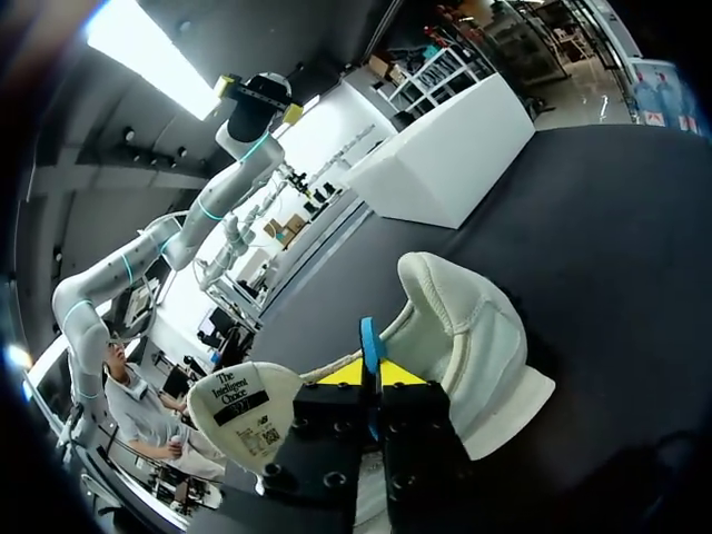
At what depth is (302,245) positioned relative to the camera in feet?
5.81

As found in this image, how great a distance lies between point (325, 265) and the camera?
748 millimetres

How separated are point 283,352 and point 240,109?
1.681 ft

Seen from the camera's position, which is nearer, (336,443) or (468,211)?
(336,443)

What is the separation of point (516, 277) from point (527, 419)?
0.13 m

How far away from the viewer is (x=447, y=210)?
0.31 m

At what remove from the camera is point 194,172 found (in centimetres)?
300.7

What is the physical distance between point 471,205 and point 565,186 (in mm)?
149

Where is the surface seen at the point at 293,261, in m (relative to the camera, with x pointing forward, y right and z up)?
(1.507, -0.534, 0.080)

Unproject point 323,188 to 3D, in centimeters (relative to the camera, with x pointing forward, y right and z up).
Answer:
(374.1, -84.5, 145.3)

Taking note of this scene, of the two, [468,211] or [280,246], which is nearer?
[468,211]

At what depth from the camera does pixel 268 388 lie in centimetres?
10.8

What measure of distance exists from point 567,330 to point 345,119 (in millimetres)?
4994

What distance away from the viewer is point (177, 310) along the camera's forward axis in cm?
389.5

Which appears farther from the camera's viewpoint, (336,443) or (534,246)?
(534,246)

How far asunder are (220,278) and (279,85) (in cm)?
187.2

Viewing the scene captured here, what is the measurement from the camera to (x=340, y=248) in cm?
74.4

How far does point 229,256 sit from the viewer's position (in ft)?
5.07

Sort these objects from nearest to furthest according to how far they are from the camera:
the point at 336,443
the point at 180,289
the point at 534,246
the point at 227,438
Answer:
the point at 336,443 → the point at 227,438 → the point at 534,246 → the point at 180,289

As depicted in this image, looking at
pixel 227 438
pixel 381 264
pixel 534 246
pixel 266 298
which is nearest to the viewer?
pixel 227 438

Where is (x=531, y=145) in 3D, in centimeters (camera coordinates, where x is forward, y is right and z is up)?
(30.7, 29.0, 23.5)

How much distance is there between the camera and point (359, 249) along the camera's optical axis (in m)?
0.59

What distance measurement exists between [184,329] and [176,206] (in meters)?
2.76
